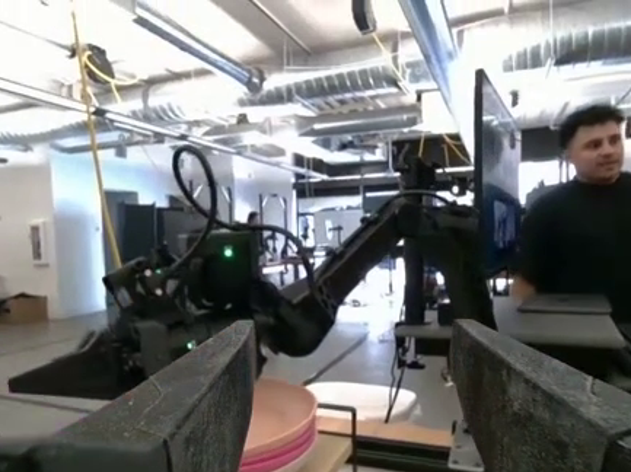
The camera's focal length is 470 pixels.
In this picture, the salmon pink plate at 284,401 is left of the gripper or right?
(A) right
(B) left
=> B
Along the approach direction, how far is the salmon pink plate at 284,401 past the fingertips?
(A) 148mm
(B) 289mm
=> B
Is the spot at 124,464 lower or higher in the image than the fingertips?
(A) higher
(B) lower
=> B
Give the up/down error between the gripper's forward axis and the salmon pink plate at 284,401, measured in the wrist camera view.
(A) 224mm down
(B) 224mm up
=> A
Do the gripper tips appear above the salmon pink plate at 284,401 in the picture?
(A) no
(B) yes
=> B
